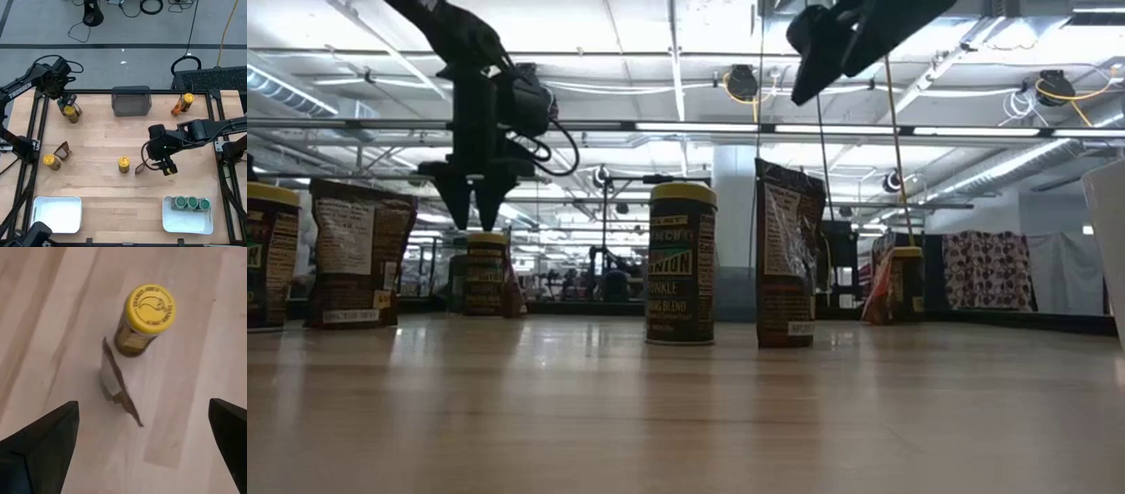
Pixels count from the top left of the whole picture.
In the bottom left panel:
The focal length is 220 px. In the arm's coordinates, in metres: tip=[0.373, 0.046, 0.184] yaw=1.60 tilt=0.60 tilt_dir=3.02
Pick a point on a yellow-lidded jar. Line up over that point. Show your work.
Yellow-lidded jar: at (147, 314)
Spot straight below the gripper: (114, 418)
Gap right in the picture ~ 0.024 m
Gap up in the picture ~ 0.092 m
Picture right, in the arm's axes = (cos(yaw), sin(yaw)) = (cos(1.60), sin(1.60)) = (-0.029, 1.000)
Picture up, in the arm's axes = (-sin(yaw), cos(yaw)) = (-1.000, -0.029)
Move = gap right * picture right + gap up * picture up = 0.024 * (-0.029, 1.000) + 0.092 * (-1.000, -0.029) = (-0.093, 0.021) m
Target = tip + move = (0.373, 0.046) + (-0.093, 0.021) = (0.280, 0.067) m
Distance to move = sqrt((-0.093)**2 + 0.021**2) = 0.095 m
Lined up before moving (within 0.02 m)? 0.095 >= 0.02, so no
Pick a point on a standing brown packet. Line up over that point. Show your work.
Standing brown packet: at (118, 387)
Spot straight below the gripper: (114, 418)
Gap right in the picture ~ -0.002 m
Gap up in the picture ~ 0.026 m
Picture right, in the arm's axes = (cos(yaw), sin(yaw)) = (cos(1.60), sin(1.60)) = (-0.029, 1.000)
Picture up, in the arm's axes = (-sin(yaw), cos(yaw)) = (-1.000, -0.029)
Move = gap right * picture right + gap up * picture up = -0.002 * (-0.029, 1.000) + 0.026 * (-1.000, -0.029) = (-0.026, -0.003) m
Target = tip + move = (0.373, 0.046) + (-0.026, -0.003) = (0.347, 0.043) m
Distance to move = sqrt((-0.026)**2 + (-0.003)**2) = 0.026 m
Lined up before moving (within 0.02 m)? 0.026 >= 0.02, so no
